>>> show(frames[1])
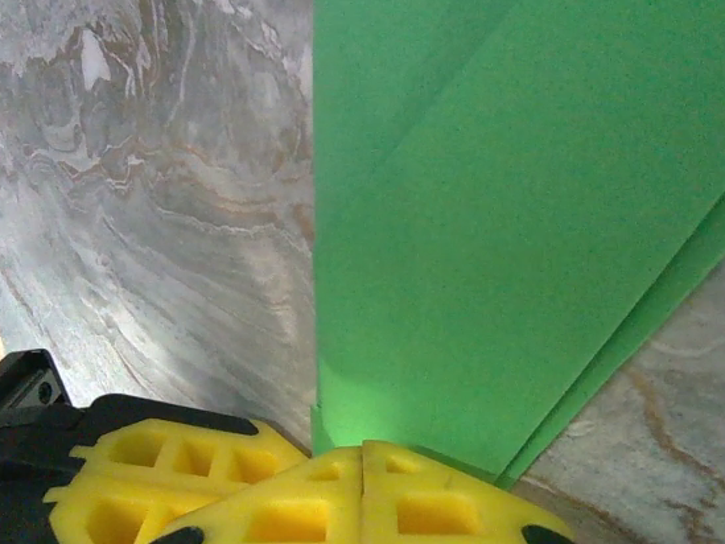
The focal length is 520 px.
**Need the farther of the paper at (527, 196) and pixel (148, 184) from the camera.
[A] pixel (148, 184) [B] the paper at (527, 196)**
A

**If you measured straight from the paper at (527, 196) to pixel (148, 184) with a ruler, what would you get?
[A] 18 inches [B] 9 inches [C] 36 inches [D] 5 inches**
D

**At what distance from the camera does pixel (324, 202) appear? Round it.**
4 inches

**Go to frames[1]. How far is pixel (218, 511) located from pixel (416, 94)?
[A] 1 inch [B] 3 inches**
B

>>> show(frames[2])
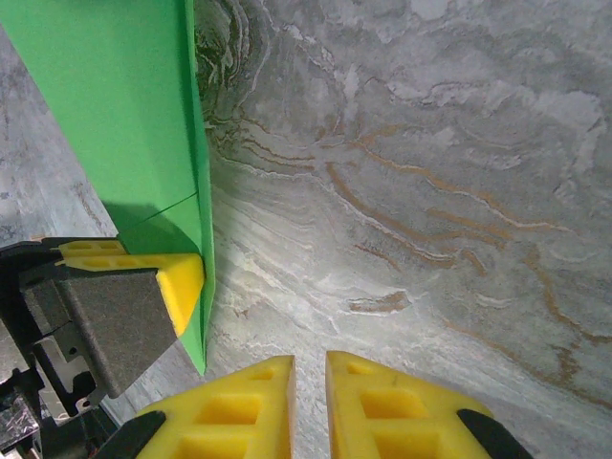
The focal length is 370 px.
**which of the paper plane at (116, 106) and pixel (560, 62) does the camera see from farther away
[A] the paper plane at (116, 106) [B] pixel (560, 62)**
A

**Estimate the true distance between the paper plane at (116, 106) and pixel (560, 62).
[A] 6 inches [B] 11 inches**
A

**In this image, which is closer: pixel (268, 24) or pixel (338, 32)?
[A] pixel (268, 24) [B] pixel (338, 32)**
B

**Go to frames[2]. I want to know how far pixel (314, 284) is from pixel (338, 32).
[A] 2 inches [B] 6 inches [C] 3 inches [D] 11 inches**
C

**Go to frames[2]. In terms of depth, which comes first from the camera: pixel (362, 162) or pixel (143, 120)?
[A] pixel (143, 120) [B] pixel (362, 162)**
B

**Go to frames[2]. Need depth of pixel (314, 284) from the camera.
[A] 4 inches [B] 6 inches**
B

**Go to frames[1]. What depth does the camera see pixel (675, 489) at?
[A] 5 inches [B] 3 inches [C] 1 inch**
B

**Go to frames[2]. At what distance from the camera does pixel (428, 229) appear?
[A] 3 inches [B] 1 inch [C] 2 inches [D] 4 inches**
D

